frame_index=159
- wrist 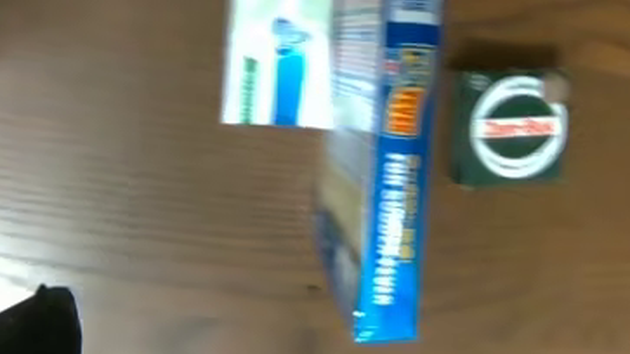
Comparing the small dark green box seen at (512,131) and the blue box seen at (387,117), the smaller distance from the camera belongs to the blue box.
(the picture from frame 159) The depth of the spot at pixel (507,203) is 34 centimetres.
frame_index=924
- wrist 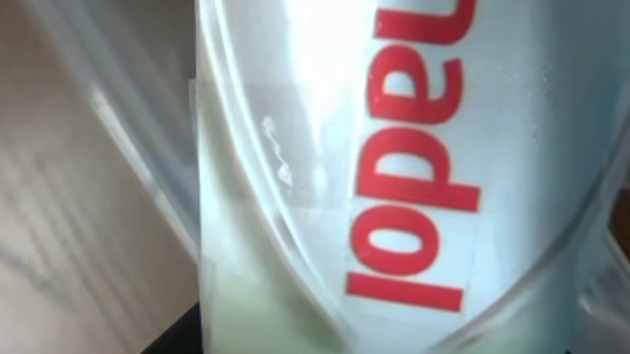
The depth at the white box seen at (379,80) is 6 centimetres.
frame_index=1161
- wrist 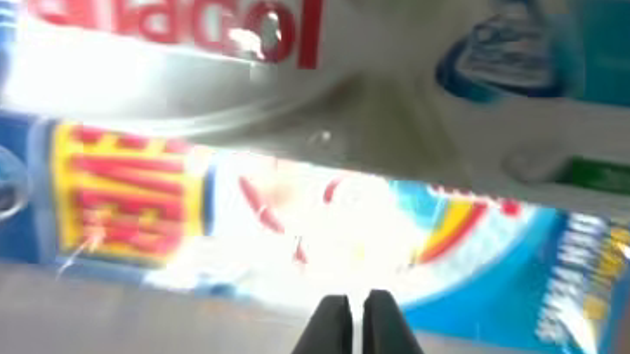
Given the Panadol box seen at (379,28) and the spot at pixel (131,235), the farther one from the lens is the spot at pixel (131,235).
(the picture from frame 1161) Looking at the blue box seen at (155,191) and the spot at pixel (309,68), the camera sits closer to the spot at pixel (309,68).
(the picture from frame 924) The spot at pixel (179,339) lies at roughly 8 centimetres from the camera.
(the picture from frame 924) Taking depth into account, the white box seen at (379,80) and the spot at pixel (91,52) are 28 centimetres apart.
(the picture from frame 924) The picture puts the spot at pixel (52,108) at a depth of 30 centimetres.
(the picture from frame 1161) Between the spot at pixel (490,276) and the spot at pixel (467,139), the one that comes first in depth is the spot at pixel (467,139).
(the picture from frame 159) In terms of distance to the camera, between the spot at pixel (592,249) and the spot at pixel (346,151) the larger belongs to the spot at pixel (592,249).
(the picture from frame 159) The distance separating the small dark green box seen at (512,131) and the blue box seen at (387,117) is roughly 13 centimetres.
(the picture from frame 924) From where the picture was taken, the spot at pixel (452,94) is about 5 centimetres away.
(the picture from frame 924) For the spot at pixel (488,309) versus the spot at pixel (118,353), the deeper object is the spot at pixel (118,353).
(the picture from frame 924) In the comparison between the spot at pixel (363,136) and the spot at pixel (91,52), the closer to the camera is the spot at pixel (363,136).
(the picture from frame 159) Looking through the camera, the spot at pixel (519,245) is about 35 centimetres away.
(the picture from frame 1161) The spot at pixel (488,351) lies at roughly 18 centimetres from the camera.
